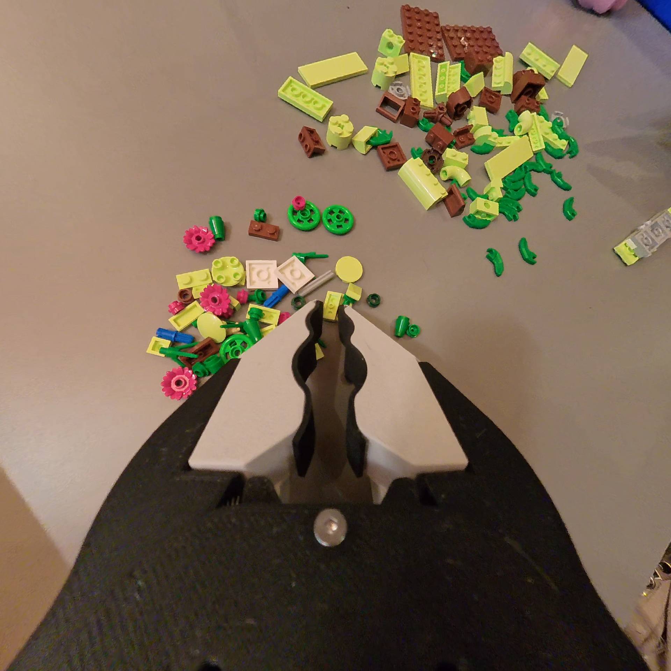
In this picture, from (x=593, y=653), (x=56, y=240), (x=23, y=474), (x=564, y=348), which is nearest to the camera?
(x=593, y=653)

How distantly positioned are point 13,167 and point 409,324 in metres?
0.22

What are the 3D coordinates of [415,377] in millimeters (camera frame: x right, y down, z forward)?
(25, 13, 89)

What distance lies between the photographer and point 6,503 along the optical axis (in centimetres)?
11.3

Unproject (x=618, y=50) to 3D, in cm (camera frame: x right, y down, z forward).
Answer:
(27.3, -27.4, 27.1)

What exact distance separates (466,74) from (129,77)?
0.23 meters

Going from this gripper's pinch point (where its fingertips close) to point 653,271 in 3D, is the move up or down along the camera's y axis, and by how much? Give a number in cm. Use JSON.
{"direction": "up", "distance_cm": 3.4}

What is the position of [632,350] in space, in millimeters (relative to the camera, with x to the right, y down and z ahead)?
(201, 10, 191)

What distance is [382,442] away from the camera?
0.07 m

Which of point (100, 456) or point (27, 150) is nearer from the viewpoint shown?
point (100, 456)

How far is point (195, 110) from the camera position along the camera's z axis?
0.17 metres

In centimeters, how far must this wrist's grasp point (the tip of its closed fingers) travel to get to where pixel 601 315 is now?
18.7

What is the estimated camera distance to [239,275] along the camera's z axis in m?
0.15

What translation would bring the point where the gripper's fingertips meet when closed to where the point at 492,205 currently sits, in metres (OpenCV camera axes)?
(0.105, -0.072, 0.035)

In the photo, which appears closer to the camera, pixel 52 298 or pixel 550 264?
pixel 52 298

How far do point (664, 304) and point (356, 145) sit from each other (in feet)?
0.82

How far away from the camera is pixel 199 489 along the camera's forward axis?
2.34 inches

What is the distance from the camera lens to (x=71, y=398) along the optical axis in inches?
4.91

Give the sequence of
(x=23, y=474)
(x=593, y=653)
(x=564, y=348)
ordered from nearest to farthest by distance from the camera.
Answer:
(x=593, y=653)
(x=23, y=474)
(x=564, y=348)

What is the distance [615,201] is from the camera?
8.76 inches

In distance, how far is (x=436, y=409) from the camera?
7.8cm

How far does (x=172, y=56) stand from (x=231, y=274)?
0.502 feet

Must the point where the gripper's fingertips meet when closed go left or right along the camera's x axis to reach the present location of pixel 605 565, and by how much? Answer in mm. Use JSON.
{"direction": "right", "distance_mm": 147}

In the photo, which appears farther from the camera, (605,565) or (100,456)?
(605,565)

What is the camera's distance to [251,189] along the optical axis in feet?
0.54

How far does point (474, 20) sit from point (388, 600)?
1.260 ft
